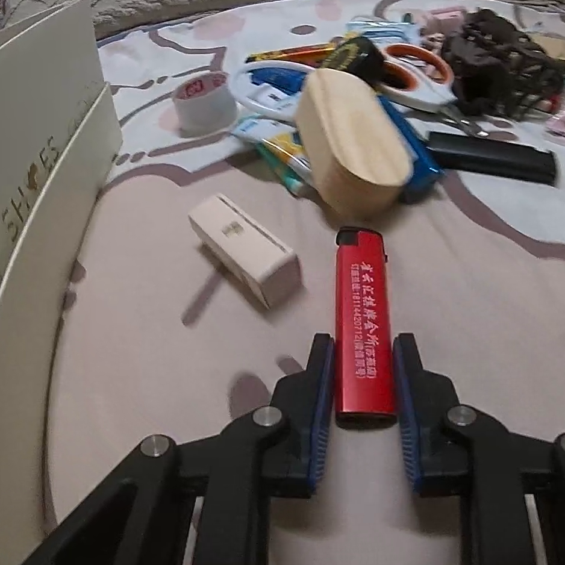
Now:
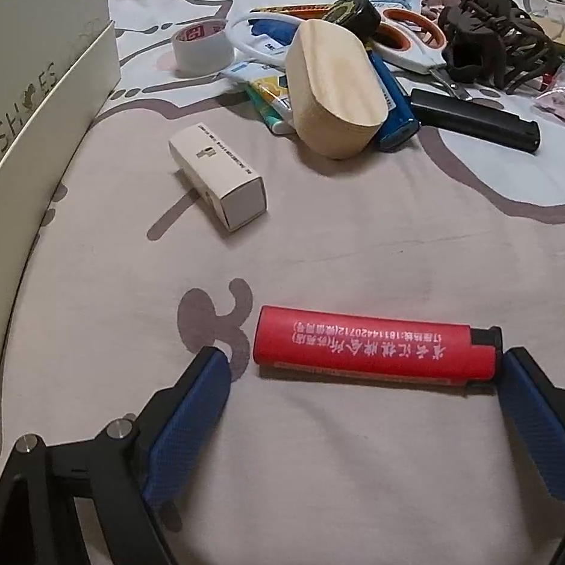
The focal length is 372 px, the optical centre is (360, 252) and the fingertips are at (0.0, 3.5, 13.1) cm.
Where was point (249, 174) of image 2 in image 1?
[283, 251]
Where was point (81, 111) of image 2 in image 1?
[87, 183]
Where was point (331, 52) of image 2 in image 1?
[346, 106]
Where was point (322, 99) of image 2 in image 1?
[346, 162]
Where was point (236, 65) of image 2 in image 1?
[244, 123]
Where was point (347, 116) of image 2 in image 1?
[373, 177]
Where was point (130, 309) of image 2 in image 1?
[177, 401]
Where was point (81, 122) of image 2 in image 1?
[89, 194]
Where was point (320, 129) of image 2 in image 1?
[345, 192]
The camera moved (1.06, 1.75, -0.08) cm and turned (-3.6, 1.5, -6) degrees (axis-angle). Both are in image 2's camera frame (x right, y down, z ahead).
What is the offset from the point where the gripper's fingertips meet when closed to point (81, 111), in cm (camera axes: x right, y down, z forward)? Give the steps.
Same point in image 1: (87, 183)
Lens distortion: too large to triangulate
Depth by eye ~ 16.5 cm
Right of the camera ~ -16.9 cm
Down from the camera ~ -8.6 cm
From the fingertips = (right, down, depth) - fingertips = (-16.9, -8.6, 16.5) - (0.0, 3.5, 13.1) = (-16.9, -12.1, 3.4) cm
Between the fingers? no
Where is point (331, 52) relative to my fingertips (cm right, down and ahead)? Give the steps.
Same point in image 1: (346, 106)
Lens distortion: too large to triangulate
Depth by eye ~ 16.4 cm
Right of the camera ~ -1.4 cm
Down from the camera ~ -9.9 cm
From the fingertips = (right, down, depth) - fingertips = (-1.4, -9.9, 16.4) - (0.0, 3.5, 13.1) = (-1.4, -13.4, 3.3) cm
Between the fingers? no
